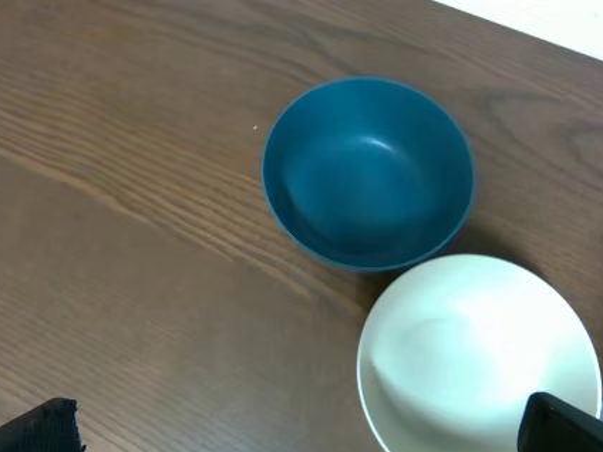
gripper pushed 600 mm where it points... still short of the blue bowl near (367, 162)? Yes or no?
No
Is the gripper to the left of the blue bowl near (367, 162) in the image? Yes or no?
Yes
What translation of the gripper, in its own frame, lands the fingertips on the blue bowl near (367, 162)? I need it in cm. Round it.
The TCP reaches the blue bowl near (367, 162) after a tool-frame translation of 7 cm right, 4 cm down and 36 cm forward.
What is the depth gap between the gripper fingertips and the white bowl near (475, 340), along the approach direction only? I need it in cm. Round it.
The forward distance from the fingertips along the tool axis to the white bowl near (475, 340) is 24 cm.
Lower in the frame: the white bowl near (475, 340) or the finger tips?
The finger tips are lower in the frame.
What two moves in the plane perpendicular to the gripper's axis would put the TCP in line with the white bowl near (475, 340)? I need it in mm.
The sideways and vertical offset from the gripper's axis to the white bowl near (475, 340) is 154 mm right and 160 mm down.
